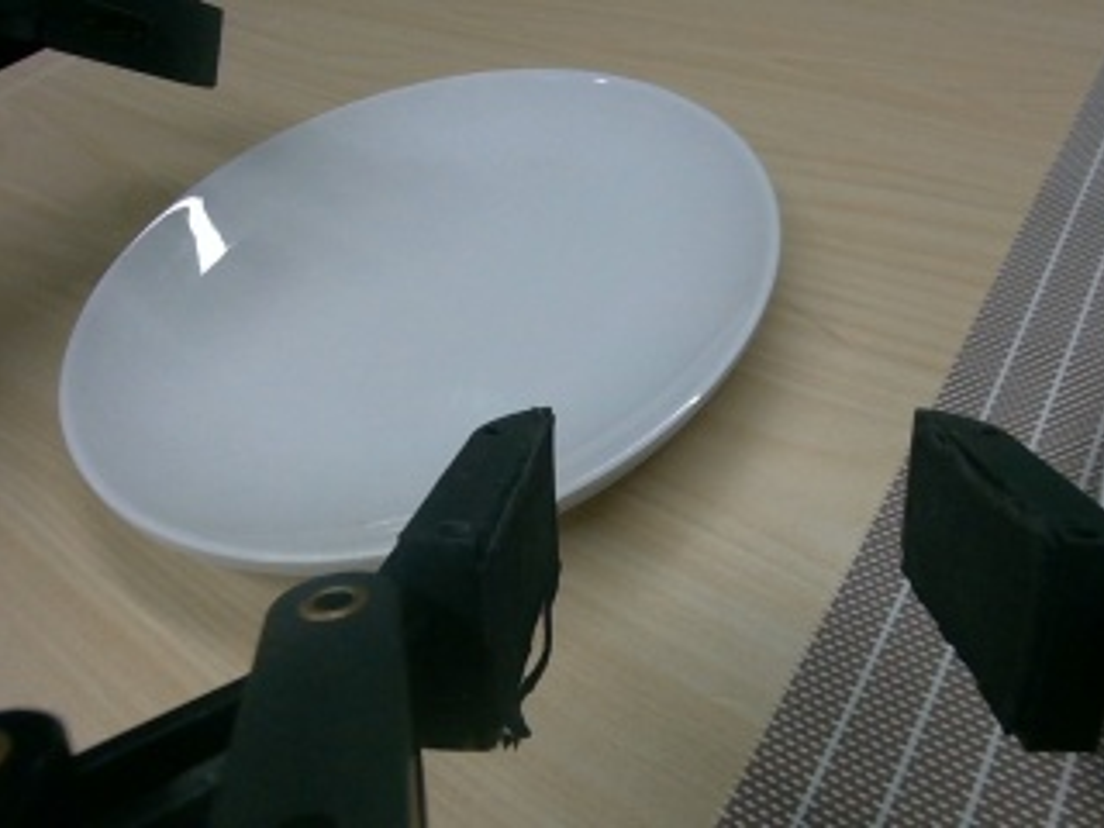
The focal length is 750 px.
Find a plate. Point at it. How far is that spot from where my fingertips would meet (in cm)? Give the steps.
Where the fingertips would meet: at (727, 457), depth ≈ 11.2 cm
Plate: at (484, 250), depth ≈ 24.8 cm
Ahead = object depth − fingertip depth = 24.8 − 11.2 = 13.6 cm
Right of the fingertips ≈ -6.9 cm
Down from the fingertips ≈ -6.0 cm
Total distance = √(ahead² + right² + down²) = √(13.6² + (-6.9)² + (-6.0)²) = 16.4 cm
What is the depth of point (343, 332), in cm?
22.8
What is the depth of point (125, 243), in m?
0.279
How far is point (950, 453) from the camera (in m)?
0.084
